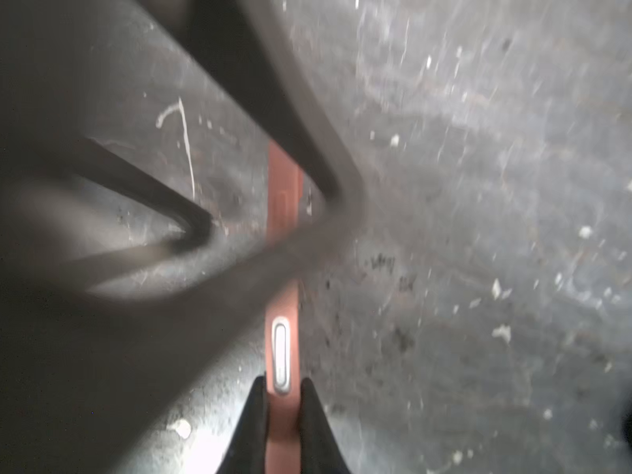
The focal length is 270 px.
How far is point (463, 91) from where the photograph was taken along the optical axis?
212 millimetres

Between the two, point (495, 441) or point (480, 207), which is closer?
point (495, 441)

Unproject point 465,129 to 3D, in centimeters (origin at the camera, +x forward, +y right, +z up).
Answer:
(20.6, 10.5, 7.2)

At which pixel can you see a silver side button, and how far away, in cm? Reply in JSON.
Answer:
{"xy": [280, 356], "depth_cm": 8.1}

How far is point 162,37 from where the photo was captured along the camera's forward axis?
18.5cm

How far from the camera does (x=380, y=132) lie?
0.20 metres

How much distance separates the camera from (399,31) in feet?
0.71

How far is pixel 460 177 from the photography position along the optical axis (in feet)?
0.65

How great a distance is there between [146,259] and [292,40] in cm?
18.1

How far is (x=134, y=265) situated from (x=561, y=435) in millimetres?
268

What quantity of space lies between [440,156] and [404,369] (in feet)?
0.44

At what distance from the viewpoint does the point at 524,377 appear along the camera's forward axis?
0.17 metres

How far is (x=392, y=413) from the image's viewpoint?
159mm

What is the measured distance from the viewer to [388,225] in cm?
18.2

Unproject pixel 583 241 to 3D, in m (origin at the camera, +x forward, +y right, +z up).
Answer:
(0.201, 0.175, -0.003)

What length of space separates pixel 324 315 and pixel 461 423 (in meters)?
0.10

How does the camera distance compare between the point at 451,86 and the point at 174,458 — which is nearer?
the point at 174,458

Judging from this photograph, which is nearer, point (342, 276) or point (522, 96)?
point (342, 276)
